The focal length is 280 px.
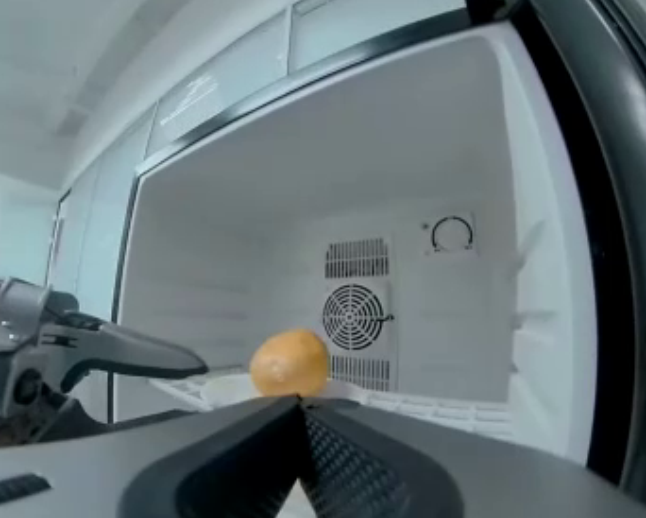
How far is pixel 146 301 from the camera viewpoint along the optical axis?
11.14 inches

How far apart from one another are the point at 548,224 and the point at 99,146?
10.615 feet

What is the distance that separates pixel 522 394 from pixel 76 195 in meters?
3.668

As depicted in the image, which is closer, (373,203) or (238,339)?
(373,203)

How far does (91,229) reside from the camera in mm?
1865

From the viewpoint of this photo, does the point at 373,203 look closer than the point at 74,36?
Yes

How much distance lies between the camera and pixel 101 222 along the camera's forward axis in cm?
174.5

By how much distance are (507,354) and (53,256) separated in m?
4.350

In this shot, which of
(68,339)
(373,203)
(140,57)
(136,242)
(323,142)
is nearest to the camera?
(68,339)

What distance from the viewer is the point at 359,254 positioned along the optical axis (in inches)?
14.05

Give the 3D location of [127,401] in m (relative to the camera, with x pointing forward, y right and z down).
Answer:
(0.248, -0.208, 0.156)

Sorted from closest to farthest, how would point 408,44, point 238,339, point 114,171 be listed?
point 408,44, point 238,339, point 114,171

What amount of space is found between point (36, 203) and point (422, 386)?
481.0cm

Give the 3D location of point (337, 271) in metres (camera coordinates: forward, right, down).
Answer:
(0.369, 0.019, 0.016)

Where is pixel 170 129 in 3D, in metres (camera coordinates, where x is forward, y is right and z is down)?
(1.365, -0.832, -0.722)

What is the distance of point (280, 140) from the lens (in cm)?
22.1

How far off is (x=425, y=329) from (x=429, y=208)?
13.6 cm

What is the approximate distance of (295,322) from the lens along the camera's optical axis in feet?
1.276

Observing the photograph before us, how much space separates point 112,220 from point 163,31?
1795mm

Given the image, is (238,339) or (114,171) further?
(114,171)

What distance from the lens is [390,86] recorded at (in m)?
0.162

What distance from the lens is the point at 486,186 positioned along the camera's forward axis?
10.62 inches

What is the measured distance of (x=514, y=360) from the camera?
0.661 feet
